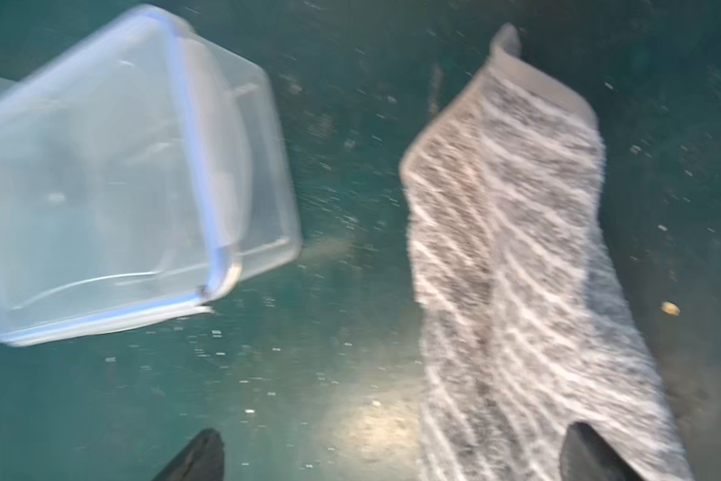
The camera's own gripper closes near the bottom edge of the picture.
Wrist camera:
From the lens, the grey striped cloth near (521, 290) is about 168 mm away.
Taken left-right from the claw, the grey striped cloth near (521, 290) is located 57 mm to the right.
